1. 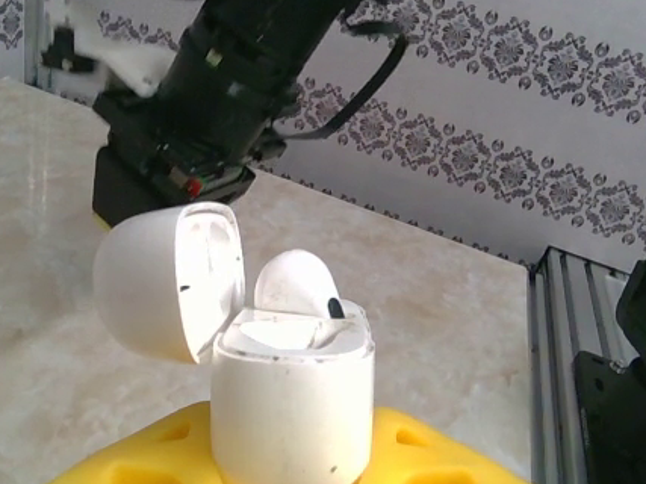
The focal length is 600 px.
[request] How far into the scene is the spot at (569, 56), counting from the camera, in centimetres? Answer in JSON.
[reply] {"result_cm": 64.5}
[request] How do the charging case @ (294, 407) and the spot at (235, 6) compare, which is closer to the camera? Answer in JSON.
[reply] {"result": "charging case @ (294, 407)"}
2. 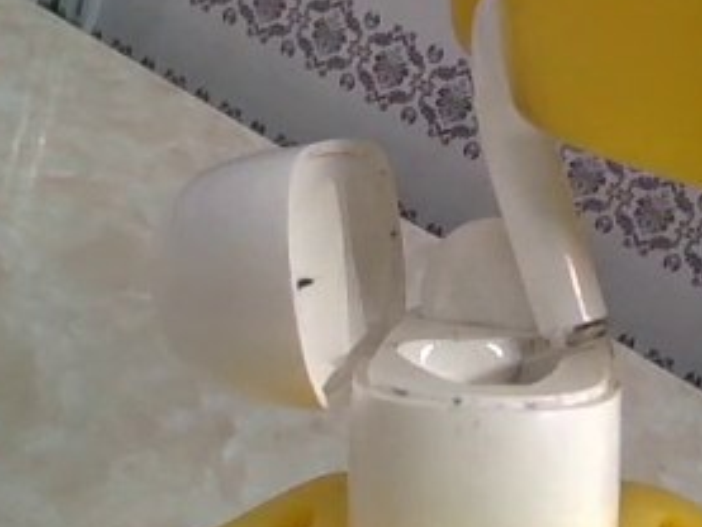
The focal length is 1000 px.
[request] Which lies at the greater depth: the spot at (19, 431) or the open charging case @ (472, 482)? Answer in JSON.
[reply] {"result": "spot at (19, 431)"}
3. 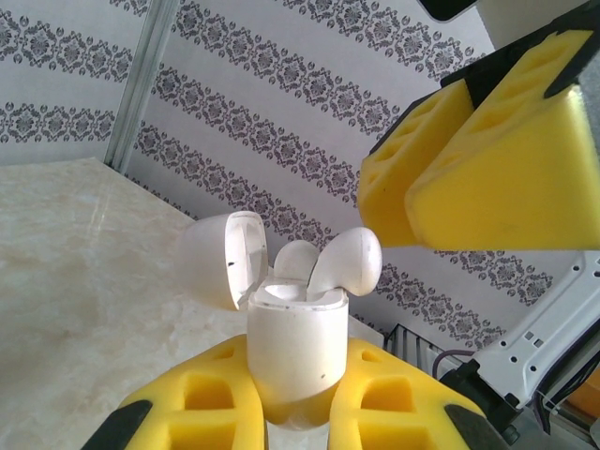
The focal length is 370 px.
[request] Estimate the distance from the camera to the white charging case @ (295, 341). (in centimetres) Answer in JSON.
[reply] {"result_cm": 7.1}
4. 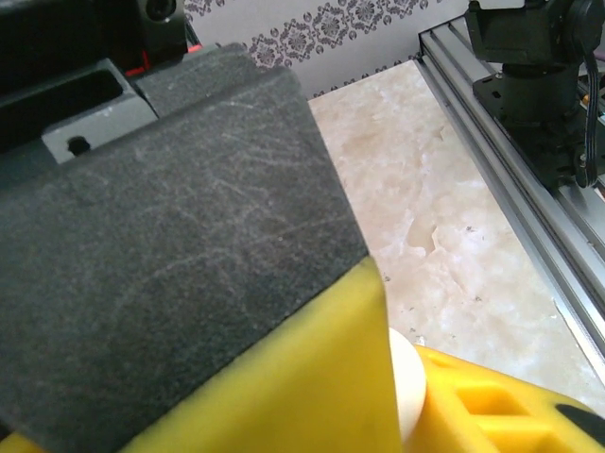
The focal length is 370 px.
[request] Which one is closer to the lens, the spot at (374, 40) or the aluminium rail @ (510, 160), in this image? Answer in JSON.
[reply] {"result": "aluminium rail @ (510, 160)"}
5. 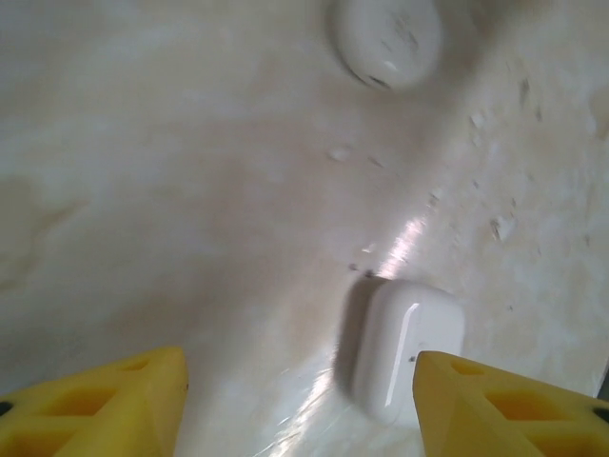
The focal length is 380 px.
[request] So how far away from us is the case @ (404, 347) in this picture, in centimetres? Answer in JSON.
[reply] {"result_cm": 14.8}
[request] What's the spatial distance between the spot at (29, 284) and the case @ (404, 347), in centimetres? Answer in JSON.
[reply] {"result_cm": 14.0}
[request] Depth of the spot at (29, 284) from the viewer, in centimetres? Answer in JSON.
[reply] {"result_cm": 13.0}
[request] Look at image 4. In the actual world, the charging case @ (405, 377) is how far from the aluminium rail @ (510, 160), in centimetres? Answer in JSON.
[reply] {"result_cm": 37.6}
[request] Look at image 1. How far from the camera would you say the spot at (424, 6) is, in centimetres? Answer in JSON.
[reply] {"result_cm": 66.4}
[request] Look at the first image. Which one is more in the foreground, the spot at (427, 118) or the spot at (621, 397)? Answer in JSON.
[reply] {"result": "spot at (621, 397)"}
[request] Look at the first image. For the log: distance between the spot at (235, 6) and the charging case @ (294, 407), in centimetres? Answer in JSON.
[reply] {"result_cm": 23.0}
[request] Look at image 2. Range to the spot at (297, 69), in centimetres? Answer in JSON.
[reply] {"result_cm": 83.5}
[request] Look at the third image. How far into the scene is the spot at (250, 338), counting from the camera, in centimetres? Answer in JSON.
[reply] {"result_cm": 7.6}
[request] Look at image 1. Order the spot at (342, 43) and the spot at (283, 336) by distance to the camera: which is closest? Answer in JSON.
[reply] {"result": "spot at (283, 336)"}
